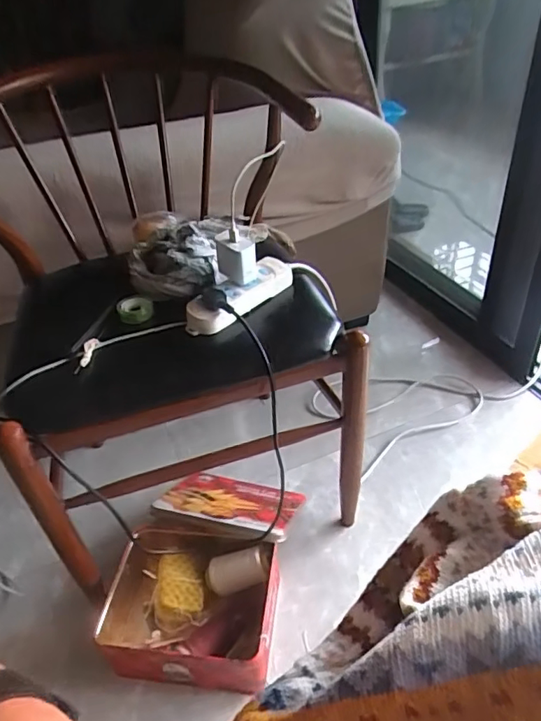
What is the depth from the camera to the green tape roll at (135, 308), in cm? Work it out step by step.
Edge pixels: (116, 309), (153, 309)
Real size across the view ~ 5.2 cm
Size in the image = 153 - 116 = 37 px
Focal length ~ 530 px
Distance = focal length * real size / size in the image = 530 * 5.2 / 37 = 74.5 cm
